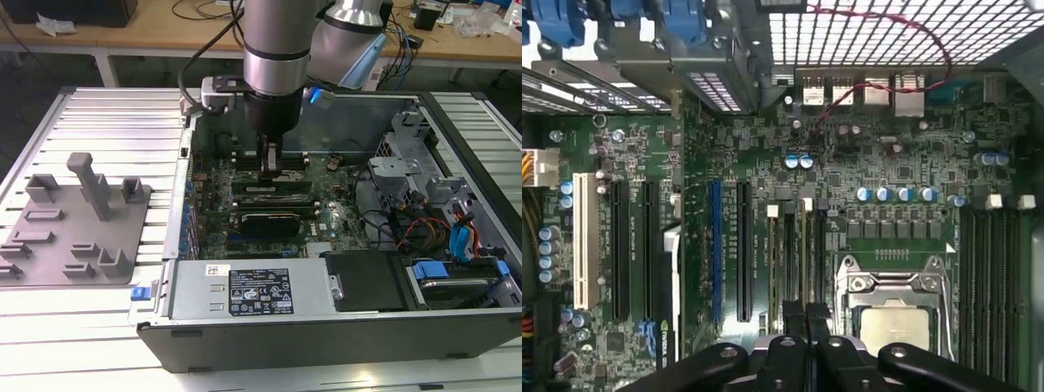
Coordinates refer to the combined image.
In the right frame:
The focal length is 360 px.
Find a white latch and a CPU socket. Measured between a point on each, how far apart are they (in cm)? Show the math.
White latch: at (807, 204), depth ≈ 21.7 cm
CPU socket: at (891, 319), depth ≈ 22.7 cm
Offset in the image plane ≈ 9.2 cm
Depth offset = 22.7 - 21.7 = 1.0 cm
Total distance = sqrt(offset in the image plane^2 + depth offset^2) = sqrt(9.2^2 + 1.0^2) = 9.3 cm
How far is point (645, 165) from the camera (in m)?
0.235
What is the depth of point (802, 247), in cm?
23.0
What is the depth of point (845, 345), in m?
0.112
